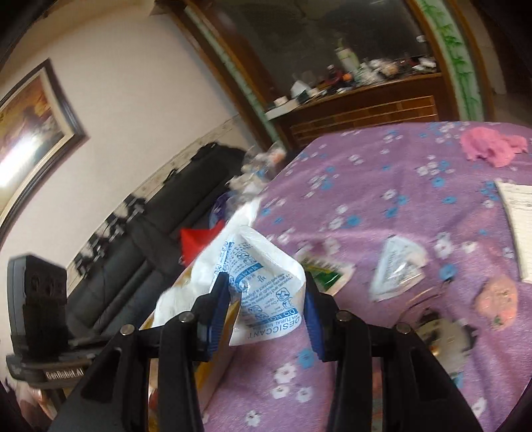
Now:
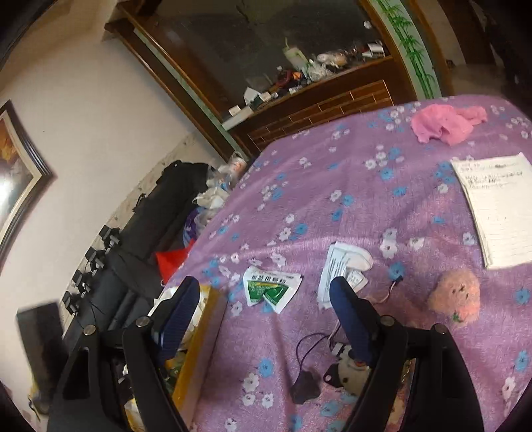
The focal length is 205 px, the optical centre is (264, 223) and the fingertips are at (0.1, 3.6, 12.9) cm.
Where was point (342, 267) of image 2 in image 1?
[402, 259]
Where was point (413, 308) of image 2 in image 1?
[462, 307]
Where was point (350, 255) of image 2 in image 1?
[410, 249]
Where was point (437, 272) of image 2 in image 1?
[483, 278]
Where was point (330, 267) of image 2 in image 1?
[389, 258]
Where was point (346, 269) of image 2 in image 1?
[405, 262]
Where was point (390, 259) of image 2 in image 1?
[443, 260]
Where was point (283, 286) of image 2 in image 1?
[336, 273]
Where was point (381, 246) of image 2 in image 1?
[436, 245]
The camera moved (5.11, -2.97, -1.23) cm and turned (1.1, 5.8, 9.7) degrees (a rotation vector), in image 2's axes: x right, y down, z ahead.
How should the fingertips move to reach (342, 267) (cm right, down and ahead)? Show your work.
In image 1: (402, 259)
Lens distortion: too large to triangulate
Estimated depth ≈ 21.5 cm
Right of the camera ≈ 8.8 cm
Down from the camera ≈ 4.9 cm
Offset = (right, down, depth) - fingertips = (8.8, 4.9, 21.5) - (0.1, 3.6, 12.9) = (8.7, 1.3, 8.6) cm
Is that point where the fingertips would close? no
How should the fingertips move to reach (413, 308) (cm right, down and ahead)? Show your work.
In image 1: (462, 307)
Lens distortion: too large to triangulate
Estimated depth ≈ 15.0 cm
Right of the camera ≈ 14.8 cm
Down from the camera ≈ 8.4 cm
Offset = (right, down, depth) - fingertips = (14.8, 8.4, 15.0) - (0.1, 3.6, 12.9) = (14.7, 4.8, 2.1) cm
Is that point where the fingertips would close? no
